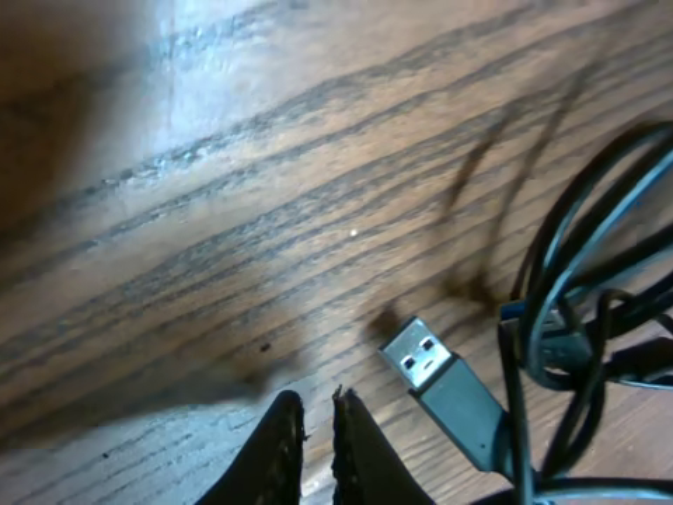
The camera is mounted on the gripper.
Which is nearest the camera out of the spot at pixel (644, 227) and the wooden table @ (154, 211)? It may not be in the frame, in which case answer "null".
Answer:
The wooden table @ (154, 211).
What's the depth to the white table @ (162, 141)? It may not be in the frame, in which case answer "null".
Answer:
null
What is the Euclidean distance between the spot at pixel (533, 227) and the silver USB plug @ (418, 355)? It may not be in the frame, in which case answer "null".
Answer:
2.0 inches.
